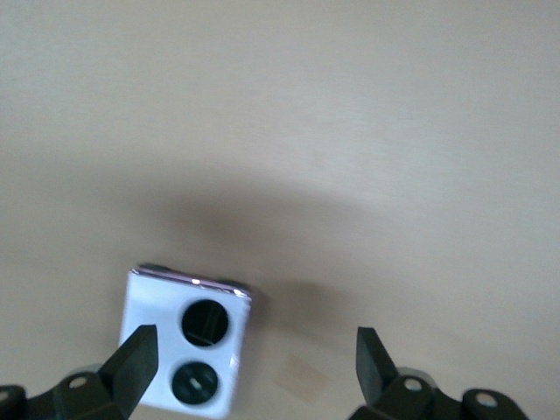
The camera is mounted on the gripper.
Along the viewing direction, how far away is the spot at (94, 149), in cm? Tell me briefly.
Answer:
The spot at (94, 149) is at a depth of 21.3 centimeters.
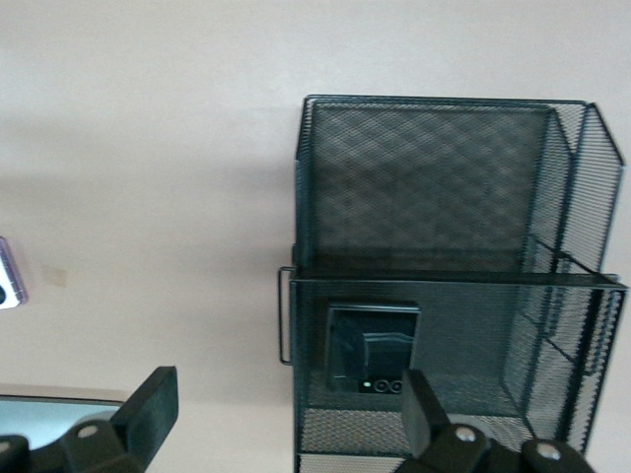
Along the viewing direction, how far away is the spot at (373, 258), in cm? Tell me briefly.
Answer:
The spot at (373, 258) is at a depth of 43.3 centimeters.
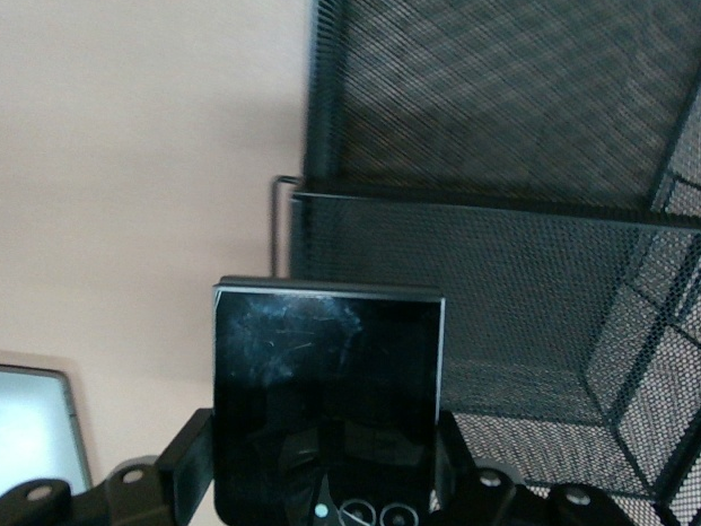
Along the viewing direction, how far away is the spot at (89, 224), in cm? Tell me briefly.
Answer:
The spot at (89, 224) is at a depth of 35.7 centimeters.
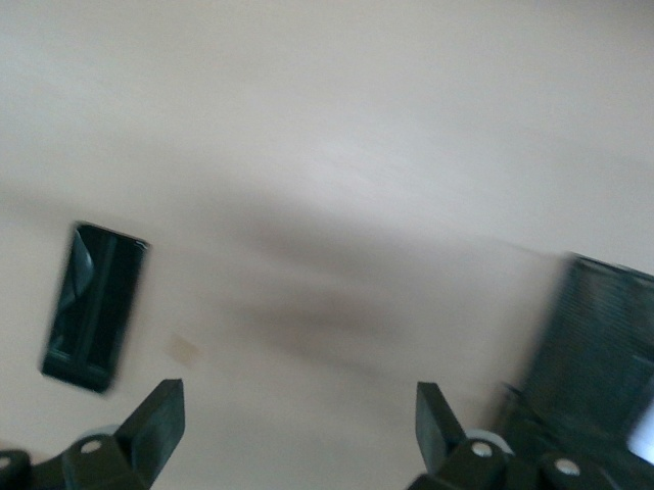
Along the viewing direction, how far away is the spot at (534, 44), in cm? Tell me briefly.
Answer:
The spot at (534, 44) is at a depth of 33.1 centimeters.
